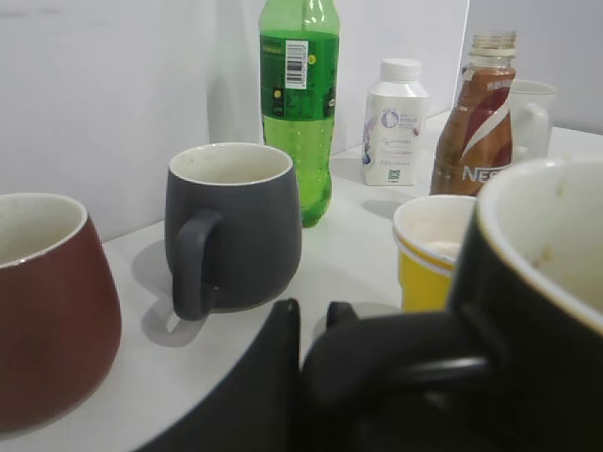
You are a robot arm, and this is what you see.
| longest side of the white jar at 399,99 | 0.12 m |
| more distant of the cup at 59,306 / the white mug at 530,98 | The white mug |
| true width of the dark mug at 233,223 | 0.08 m |
